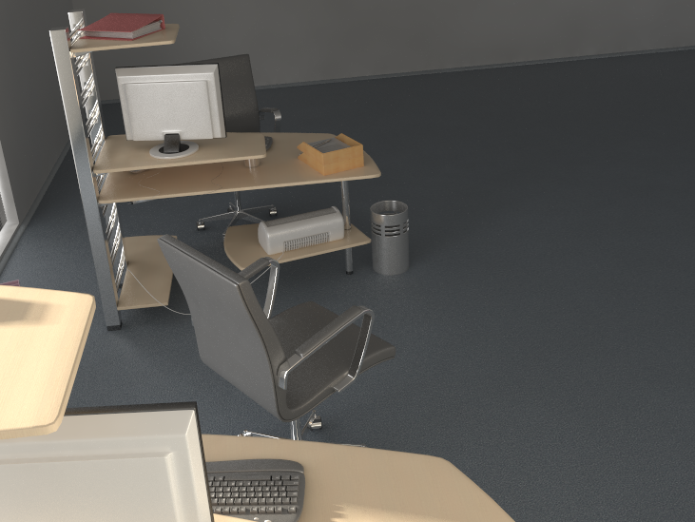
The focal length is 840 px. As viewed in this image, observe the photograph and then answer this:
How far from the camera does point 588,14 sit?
8.59 meters

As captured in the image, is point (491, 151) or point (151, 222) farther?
point (491, 151)

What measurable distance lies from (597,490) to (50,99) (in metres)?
5.31

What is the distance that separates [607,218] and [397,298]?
1.60 m

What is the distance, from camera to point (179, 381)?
392cm

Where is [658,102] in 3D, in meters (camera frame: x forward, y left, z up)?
(7.33, -2.65, 1.36)

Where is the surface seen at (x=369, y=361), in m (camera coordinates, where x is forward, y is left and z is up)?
(3.06, -0.08, -0.36)

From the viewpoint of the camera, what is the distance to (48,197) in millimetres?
6100

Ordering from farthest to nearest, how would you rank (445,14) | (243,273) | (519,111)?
(445,14) > (519,111) > (243,273)

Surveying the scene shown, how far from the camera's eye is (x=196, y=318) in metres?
3.03

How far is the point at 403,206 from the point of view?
474 cm

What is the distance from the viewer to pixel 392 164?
6337mm

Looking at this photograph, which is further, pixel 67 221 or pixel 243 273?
pixel 67 221

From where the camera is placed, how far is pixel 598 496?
10.4 ft

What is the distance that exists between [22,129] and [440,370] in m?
3.62

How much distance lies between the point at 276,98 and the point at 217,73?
419cm

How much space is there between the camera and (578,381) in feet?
12.5

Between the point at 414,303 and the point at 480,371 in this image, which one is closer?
the point at 480,371

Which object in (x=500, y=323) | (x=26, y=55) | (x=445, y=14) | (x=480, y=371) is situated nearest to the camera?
(x=480, y=371)

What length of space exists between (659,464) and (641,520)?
0.32 m

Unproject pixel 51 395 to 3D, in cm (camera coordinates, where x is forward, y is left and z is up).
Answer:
(132, 47, -21)

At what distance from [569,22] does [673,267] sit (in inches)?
183

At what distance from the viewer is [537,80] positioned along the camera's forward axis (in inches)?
321
